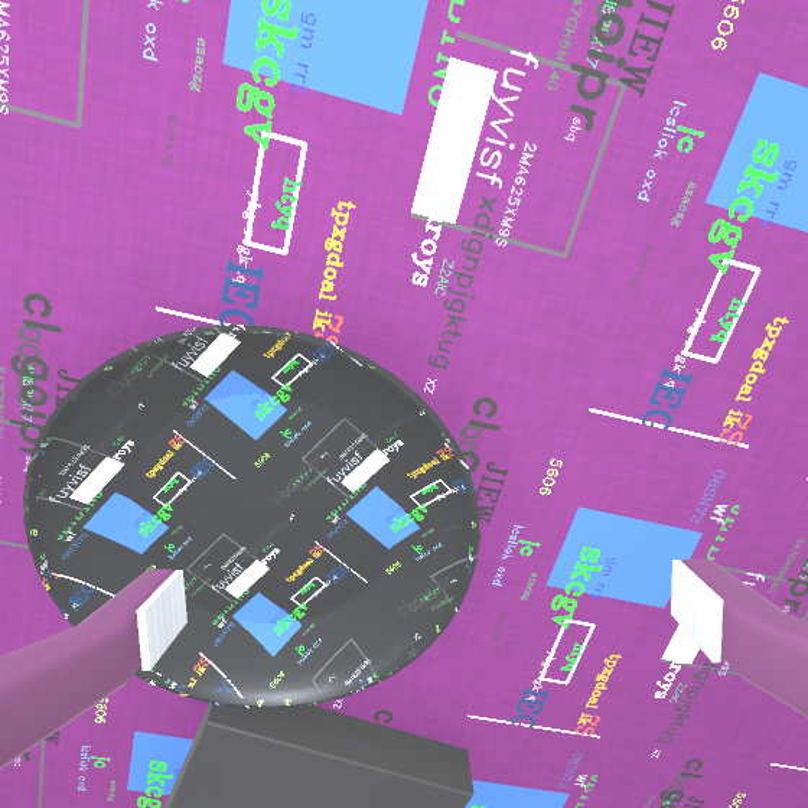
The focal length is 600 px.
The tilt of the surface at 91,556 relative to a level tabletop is 27°.
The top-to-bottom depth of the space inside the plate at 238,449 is 0.016 metres.
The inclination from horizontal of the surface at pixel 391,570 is 22°.
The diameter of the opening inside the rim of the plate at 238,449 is 0.151 metres.
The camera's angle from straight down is 22°.
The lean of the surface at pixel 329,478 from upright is 90°.
